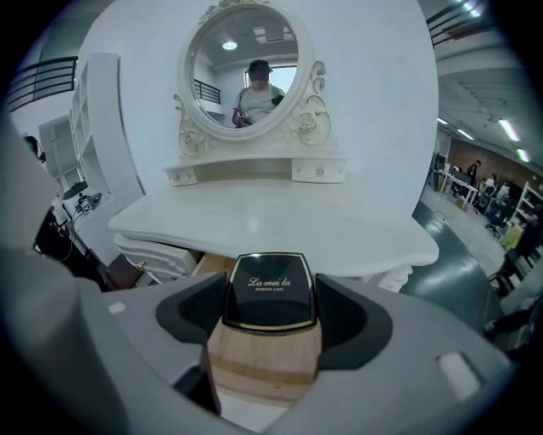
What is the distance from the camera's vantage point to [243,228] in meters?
0.24

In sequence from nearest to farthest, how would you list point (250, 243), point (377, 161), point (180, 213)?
point (250, 243), point (180, 213), point (377, 161)

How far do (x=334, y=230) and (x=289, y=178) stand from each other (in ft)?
0.91

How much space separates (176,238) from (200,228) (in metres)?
0.06

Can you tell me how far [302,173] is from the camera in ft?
1.26

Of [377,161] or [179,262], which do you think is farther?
[377,161]

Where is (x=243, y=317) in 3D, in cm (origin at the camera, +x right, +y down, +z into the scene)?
(-2.0, 7.1, 7.5)

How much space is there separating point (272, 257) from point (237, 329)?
0.199 feet

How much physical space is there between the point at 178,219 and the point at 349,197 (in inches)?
17.39

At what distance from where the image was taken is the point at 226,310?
0.262 ft

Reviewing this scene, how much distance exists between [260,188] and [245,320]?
35.5cm

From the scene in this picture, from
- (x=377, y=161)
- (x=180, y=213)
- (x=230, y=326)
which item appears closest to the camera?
(x=230, y=326)

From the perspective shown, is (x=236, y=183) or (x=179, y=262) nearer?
(x=179, y=262)

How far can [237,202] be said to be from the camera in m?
0.33

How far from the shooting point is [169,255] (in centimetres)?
23.0

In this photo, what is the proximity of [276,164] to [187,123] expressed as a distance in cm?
44.7

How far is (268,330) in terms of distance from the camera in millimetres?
68

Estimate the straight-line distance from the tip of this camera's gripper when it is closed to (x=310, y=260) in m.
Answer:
0.09

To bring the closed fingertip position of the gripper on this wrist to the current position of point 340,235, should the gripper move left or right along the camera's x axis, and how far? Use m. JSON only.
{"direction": "right", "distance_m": 0.125}

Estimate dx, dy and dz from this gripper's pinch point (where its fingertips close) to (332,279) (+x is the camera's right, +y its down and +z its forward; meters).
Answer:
(0.048, -0.009, -0.029)

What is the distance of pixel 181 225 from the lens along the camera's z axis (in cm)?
26.2

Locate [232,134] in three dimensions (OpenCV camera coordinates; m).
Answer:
(-0.158, -0.325, 0.449)

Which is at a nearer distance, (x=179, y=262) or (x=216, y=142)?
(x=179, y=262)

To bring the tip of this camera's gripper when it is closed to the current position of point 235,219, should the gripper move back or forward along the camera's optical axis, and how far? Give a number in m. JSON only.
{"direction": "forward", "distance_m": 0.159}

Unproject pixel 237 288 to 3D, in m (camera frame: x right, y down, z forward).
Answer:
(-0.026, 0.056, 0.091)

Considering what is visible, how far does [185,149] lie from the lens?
0.50 metres

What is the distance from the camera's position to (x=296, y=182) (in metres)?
0.41
